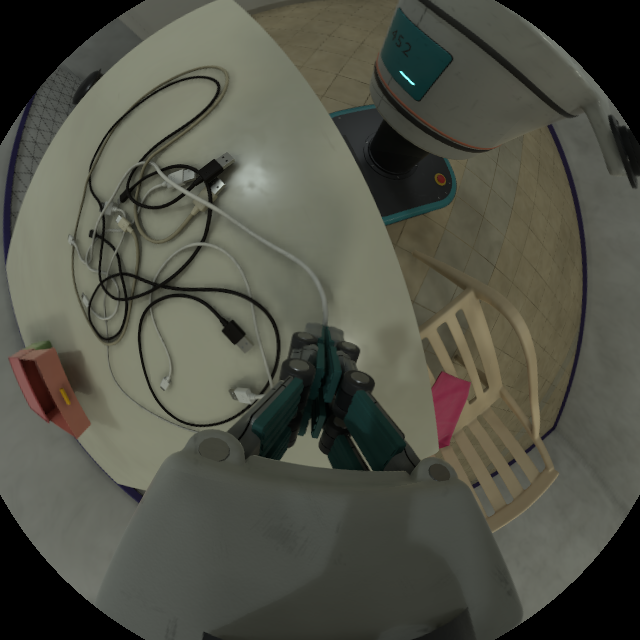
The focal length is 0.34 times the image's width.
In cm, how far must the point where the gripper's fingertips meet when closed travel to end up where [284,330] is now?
6.2

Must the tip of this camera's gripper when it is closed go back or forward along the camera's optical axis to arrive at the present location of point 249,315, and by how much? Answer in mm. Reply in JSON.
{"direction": "forward", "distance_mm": 45}

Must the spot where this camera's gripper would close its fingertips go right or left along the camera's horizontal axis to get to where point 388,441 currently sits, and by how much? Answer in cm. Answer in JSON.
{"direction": "right", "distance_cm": 2.4}

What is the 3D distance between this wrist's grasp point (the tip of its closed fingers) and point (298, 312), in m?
0.061

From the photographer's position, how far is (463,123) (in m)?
0.177

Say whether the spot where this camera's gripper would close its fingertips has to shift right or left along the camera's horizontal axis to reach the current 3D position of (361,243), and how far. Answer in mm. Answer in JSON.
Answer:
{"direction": "right", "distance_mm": 36}

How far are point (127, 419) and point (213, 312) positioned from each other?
29.5 centimetres

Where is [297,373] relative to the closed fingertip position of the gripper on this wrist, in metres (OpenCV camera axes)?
(-0.007, -0.009, -0.060)

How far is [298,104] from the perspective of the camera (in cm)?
13.0

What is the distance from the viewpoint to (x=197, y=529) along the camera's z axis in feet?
0.069

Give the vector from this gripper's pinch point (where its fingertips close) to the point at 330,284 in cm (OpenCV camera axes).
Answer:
(1.1, -6.1, 3.8)

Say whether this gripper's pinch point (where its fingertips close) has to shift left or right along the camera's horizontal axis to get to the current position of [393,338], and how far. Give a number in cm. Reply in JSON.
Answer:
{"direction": "right", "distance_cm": 7.1}

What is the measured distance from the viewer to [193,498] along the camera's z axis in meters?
0.027

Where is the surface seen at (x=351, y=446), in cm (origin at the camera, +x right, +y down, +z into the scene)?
(1.4, 5.8, 8.9)

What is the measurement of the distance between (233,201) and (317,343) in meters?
0.140

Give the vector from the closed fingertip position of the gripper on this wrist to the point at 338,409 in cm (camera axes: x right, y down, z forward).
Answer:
(1.0, 1.0, -5.2)

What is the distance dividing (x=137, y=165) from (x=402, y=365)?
35.4cm

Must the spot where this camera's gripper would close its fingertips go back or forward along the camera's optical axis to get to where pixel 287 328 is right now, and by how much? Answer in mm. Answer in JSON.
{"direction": "forward", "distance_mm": 49}

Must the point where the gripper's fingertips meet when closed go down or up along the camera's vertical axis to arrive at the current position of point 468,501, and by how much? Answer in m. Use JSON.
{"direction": "down", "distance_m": 0.017}

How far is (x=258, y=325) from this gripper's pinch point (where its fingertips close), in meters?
0.077
